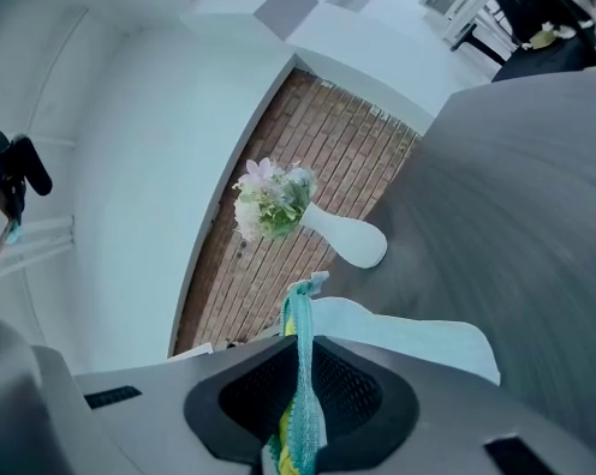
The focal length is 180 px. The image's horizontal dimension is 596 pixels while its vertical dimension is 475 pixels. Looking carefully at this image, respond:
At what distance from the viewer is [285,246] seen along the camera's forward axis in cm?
100.7

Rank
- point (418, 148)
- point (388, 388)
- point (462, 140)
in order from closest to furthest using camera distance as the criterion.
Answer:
point (388, 388)
point (462, 140)
point (418, 148)

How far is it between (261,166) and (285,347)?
0.328 m

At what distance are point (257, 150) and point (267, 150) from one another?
0.054 m

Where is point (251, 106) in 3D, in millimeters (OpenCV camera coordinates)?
(-233, -651, 786)

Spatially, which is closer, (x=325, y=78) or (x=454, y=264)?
(x=454, y=264)

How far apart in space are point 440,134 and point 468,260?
373 millimetres

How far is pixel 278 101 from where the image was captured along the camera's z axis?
88.5 centimetres

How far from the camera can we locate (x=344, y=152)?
2.963ft

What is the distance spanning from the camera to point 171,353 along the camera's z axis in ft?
3.638

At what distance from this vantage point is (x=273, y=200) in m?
0.323

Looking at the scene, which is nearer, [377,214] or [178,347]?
[377,214]

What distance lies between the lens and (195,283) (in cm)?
108.8

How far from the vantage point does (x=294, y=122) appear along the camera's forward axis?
2.952 ft

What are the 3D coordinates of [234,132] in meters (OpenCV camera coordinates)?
(-0.313, -0.518, 0.812)

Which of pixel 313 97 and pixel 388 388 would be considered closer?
pixel 388 388

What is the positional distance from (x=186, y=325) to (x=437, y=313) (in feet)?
4.930

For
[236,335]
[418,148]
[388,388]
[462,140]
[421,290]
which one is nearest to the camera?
[388,388]

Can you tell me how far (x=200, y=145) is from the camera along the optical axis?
2.732 ft

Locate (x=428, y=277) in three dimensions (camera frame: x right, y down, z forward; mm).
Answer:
(187, 57, 221)

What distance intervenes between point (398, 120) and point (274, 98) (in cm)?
70.0

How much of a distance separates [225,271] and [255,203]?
0.879 m

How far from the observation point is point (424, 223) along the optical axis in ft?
0.942
